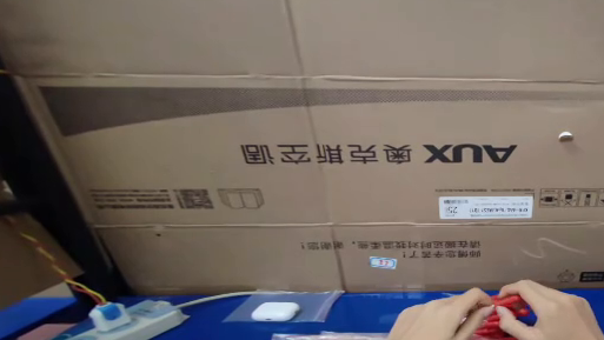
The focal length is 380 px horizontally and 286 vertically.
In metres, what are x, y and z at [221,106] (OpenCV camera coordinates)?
(-0.091, -0.106, 0.631)

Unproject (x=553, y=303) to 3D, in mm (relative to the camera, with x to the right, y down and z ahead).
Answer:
(237, 177, 307)

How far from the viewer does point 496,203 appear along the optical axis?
51.6 centimetres

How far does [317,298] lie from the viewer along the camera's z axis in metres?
0.642

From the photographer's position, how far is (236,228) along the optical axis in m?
0.700

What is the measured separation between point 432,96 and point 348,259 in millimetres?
369

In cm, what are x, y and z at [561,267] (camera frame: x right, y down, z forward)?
(40.4, 20.5, 50.8)

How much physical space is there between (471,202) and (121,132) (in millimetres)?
498

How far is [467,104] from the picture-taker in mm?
501

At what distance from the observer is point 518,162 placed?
0.487m

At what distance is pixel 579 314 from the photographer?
0.298 meters

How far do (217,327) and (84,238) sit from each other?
30.2 centimetres

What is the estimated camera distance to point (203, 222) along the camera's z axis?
2.339ft

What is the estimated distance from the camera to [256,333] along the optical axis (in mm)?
572

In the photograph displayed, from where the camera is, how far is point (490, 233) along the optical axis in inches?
21.17

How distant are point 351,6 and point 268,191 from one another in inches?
13.51
